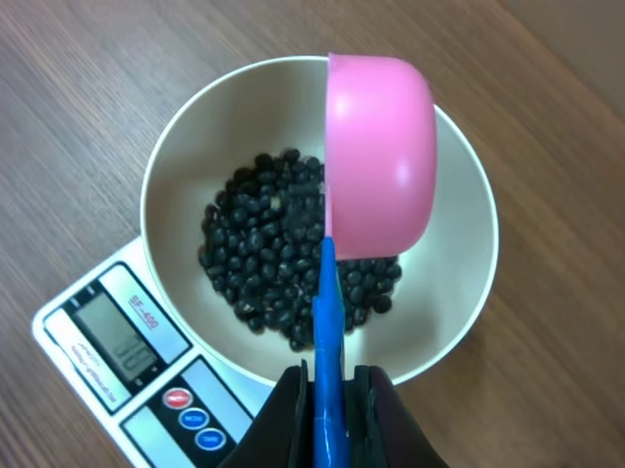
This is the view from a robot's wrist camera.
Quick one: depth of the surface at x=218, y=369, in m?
0.241 m.
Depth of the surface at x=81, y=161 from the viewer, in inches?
11.5 in.
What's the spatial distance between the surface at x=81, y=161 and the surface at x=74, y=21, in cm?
11.9 cm.
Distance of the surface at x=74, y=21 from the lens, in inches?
12.8 in.
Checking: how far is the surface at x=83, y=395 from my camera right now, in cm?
23.6 cm.
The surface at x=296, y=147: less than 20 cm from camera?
No.
